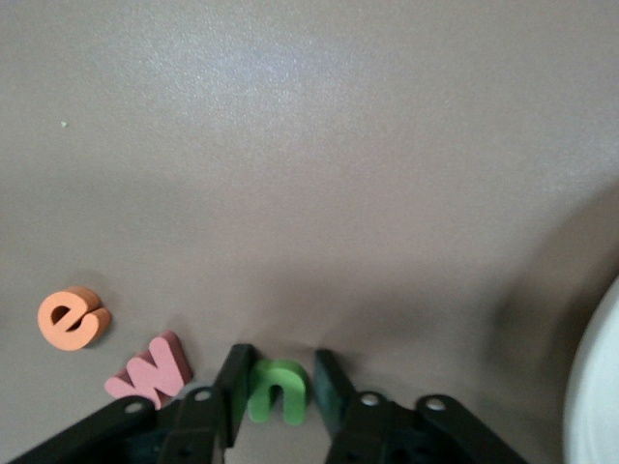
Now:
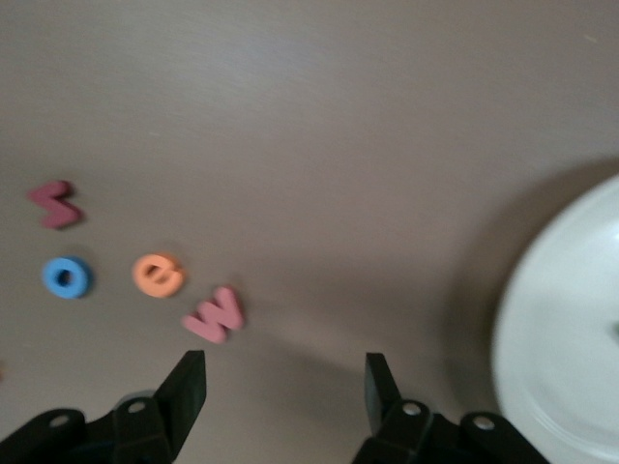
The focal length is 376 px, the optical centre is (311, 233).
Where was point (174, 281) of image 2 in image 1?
[91, 328]
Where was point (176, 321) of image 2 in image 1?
[95, 384]
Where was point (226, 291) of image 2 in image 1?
[162, 341]
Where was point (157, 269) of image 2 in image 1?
[67, 311]
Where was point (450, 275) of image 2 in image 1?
[484, 314]
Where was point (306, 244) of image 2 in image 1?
[273, 271]
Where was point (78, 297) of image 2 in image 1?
out of view
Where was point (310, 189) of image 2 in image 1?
[277, 194]
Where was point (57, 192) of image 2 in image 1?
out of view
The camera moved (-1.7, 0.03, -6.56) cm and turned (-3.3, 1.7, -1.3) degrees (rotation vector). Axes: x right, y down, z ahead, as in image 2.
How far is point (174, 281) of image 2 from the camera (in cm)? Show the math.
In image 1: (91, 328)
Lens distortion: small
With the camera's turn undone = (91, 328) rotated by (3.3, -1.7, 1.3) degrees = (77, 302)
Shift in x = 77 − 174 = -97 px
Pixels from centre = 77 − 311 = -234 px
Depth = (focal length × move right − pixels from centre × move ahead) ÷ shift = (376 × (-1.7) − (-234) × (-6.56)) ÷ (-97) = (-639.2 − 1535.04) ÷ (-97) = -2174.24 ÷ (-97) = 22.4 cm
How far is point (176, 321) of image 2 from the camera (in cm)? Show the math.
In image 1: (95, 384)
Lens distortion: small
With the camera's turn undone = (95, 384) rotated by (3.3, -1.7, 1.3) degrees = (81, 357)
Shift in x = 81 − 176 = -95 px
Pixels from centre = 81 − 311 = -230 px
Depth = (focal length × move right − pixels from centre × move ahead) ÷ shift = (376 × (-1.7) − (-230) × (-6.56)) ÷ (-95) = (-639.2 − 1508.8) ÷ (-95) = -2148 ÷ (-95) = 22.6 cm
